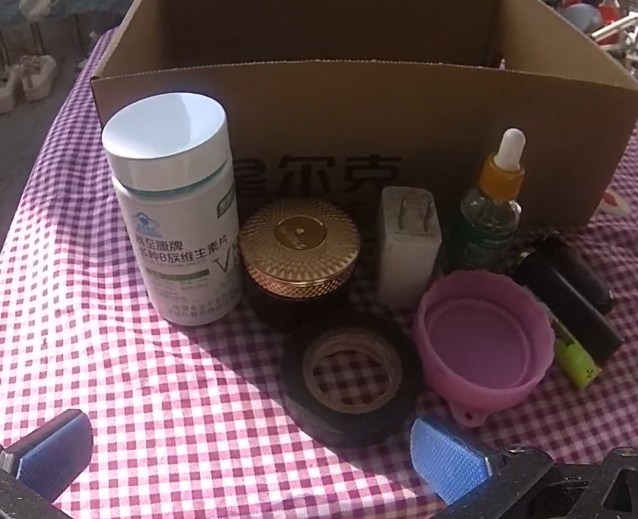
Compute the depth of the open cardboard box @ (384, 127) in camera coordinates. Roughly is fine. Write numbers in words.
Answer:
twenty-four centimetres
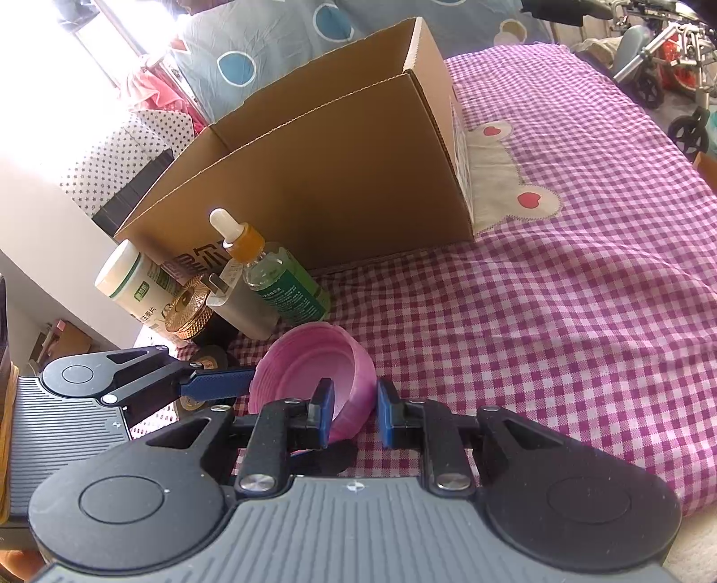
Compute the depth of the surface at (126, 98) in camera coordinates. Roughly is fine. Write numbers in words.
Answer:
one hundred twenty-six centimetres
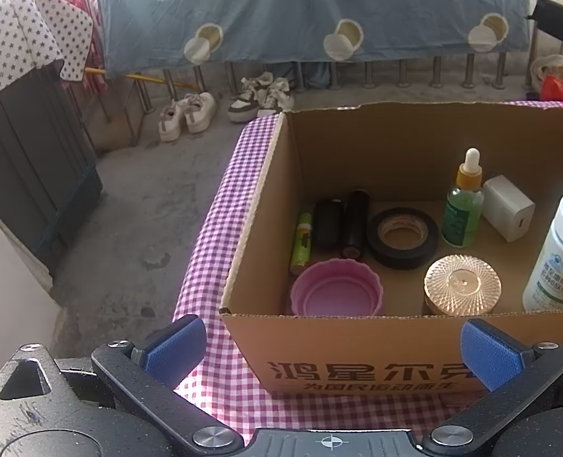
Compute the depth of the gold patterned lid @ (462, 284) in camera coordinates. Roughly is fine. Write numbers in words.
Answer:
twenty-seven centimetres
